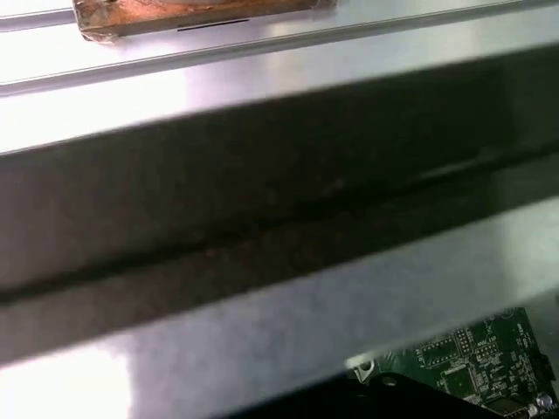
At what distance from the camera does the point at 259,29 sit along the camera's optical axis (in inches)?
8.31

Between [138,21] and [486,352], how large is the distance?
261 mm

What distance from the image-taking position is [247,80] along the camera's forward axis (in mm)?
202

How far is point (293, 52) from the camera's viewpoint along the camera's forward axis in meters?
0.211

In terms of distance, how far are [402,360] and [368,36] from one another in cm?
19.4

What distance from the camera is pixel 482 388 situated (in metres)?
0.176

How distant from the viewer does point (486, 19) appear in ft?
0.776

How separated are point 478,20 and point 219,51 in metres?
0.179

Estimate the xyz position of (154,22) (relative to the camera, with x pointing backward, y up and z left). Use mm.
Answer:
(-195, 109, 70)

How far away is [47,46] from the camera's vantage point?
19.1cm

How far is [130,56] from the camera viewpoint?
0.644ft

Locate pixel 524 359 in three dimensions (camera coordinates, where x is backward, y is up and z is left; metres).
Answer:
(-0.182, -0.078, -0.131)

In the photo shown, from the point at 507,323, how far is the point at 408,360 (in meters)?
0.060

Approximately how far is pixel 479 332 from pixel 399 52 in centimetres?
17.2

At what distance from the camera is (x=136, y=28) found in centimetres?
19.5

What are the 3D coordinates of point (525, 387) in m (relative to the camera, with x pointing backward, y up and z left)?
(-0.180, -0.091, -0.130)

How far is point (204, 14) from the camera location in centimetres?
20.1

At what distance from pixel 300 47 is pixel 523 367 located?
220 mm
